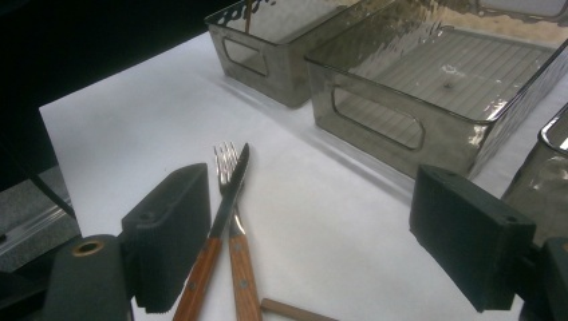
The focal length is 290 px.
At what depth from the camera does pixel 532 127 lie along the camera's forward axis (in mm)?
252

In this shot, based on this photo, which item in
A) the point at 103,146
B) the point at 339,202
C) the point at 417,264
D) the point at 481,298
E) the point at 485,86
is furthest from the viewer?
the point at 103,146

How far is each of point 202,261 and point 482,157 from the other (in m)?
0.208

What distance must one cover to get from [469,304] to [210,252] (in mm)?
167

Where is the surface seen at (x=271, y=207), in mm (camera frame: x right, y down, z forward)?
(-10, 39, 242)

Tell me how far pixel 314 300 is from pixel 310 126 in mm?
172

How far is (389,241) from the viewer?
0.205 metres

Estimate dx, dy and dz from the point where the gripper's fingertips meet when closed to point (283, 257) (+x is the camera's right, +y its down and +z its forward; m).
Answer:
(-0.009, 0.064, 0.098)

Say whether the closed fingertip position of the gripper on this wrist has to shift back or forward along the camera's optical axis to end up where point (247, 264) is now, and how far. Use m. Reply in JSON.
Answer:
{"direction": "forward", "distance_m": 0.086}

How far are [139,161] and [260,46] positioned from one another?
0.580 ft

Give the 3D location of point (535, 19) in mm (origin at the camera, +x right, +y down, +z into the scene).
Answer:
(280, -157, 322)

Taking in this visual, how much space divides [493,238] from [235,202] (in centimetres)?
19.9

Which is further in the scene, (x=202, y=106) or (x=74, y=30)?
(x=74, y=30)

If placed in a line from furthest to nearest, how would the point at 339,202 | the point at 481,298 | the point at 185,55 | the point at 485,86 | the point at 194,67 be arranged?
the point at 185,55 → the point at 194,67 → the point at 485,86 → the point at 339,202 → the point at 481,298

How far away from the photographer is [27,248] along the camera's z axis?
1059 mm

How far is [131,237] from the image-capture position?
6.4 centimetres

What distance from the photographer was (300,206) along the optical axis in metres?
0.237

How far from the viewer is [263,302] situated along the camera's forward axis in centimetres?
18.7

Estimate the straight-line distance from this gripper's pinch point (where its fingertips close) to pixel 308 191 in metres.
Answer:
0.136

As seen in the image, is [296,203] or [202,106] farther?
[202,106]

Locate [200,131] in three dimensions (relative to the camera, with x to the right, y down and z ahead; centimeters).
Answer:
(-9.4, -3.3, 33.0)

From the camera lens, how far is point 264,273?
20.4 cm

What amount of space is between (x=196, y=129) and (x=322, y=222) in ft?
0.622

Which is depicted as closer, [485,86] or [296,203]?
[296,203]

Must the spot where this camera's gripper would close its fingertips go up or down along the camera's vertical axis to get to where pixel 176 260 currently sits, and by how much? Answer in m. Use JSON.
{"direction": "down", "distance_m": 0.018}

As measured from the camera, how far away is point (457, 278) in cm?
7.8

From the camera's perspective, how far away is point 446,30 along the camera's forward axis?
0.387 metres
